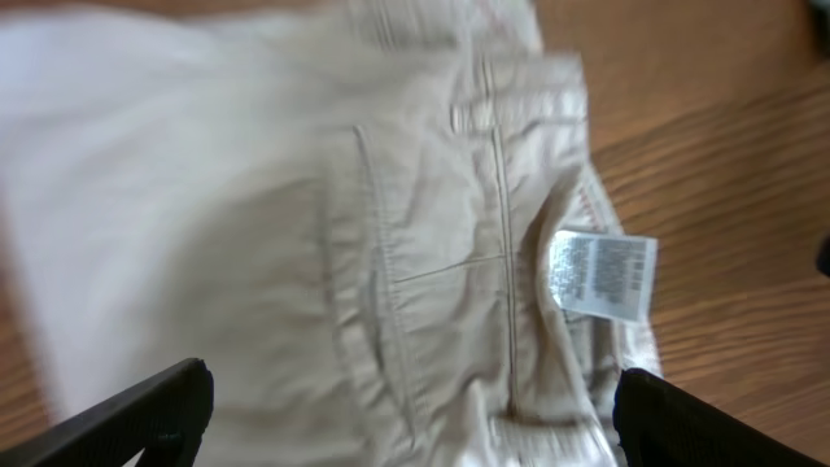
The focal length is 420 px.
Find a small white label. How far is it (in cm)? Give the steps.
Pixel: (601, 280)
Endpoints: (596, 316), (605, 234)
Apparent size = √((605 − 596)² + (316 − 234)²) = 82 px
Physical size ≈ 4.6 cm
Depth = focal length × physical size ÷ apparent size = 420 × 4.6 ÷ 82 = 23.6 cm
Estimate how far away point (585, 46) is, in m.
0.231
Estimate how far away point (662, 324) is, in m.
0.265
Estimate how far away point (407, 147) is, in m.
0.228
